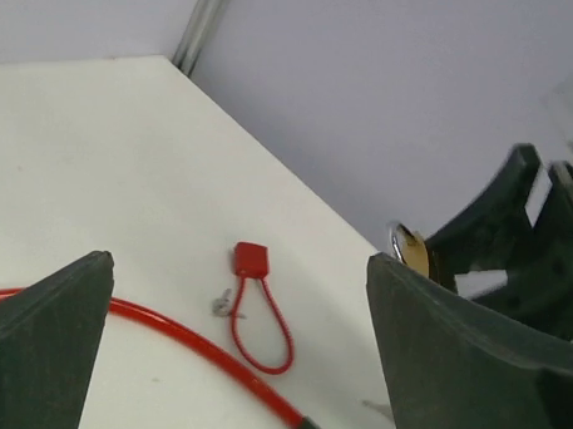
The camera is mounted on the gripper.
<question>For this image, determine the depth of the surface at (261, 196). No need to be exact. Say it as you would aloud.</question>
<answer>Six hundred nine millimetres</answer>
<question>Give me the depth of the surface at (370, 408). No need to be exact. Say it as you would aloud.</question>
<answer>Four hundred forty-eight millimetres</answer>
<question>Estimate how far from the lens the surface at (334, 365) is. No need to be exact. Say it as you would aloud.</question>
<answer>Four hundred sixty-four millimetres</answer>
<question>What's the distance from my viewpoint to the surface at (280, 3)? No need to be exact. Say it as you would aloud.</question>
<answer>Six hundred eighty-three millimetres</answer>
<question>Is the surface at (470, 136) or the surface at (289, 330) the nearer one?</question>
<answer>The surface at (289, 330)</answer>
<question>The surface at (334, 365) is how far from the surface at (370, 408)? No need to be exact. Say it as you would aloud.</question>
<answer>Forty-eight millimetres</answer>
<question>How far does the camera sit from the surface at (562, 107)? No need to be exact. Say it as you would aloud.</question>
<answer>Two hundred thirty-three millimetres</answer>
